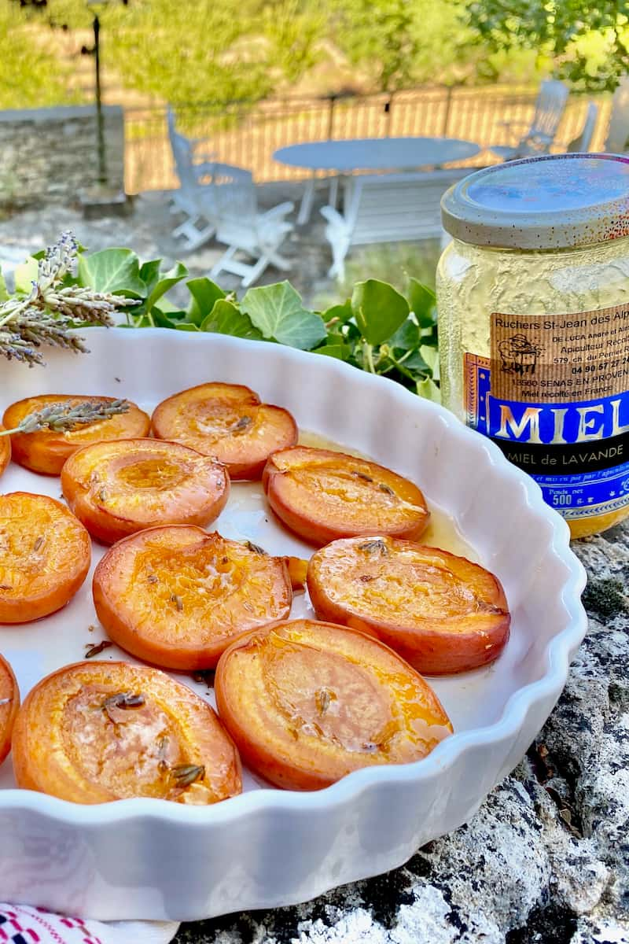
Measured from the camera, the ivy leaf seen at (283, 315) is 635 millimetres away.
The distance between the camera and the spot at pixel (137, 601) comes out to 542 millimetres.
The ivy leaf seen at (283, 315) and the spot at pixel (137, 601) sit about 165 millimetres from each other.
